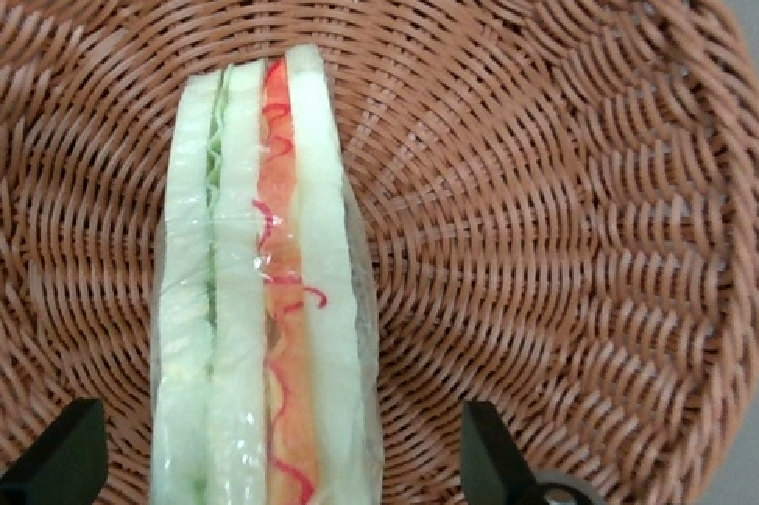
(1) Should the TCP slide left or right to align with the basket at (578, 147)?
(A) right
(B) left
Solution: (A) right
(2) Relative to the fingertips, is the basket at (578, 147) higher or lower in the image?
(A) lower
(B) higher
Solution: (B) higher
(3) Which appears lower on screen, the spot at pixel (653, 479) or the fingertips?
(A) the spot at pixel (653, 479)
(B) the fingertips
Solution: (A) the spot at pixel (653, 479)
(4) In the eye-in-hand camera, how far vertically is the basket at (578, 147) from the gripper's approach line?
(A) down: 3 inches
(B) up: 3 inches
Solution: (B) up: 3 inches
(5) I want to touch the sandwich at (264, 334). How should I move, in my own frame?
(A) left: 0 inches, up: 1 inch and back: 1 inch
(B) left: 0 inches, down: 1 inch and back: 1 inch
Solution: (A) left: 0 inches, up: 1 inch and back: 1 inch
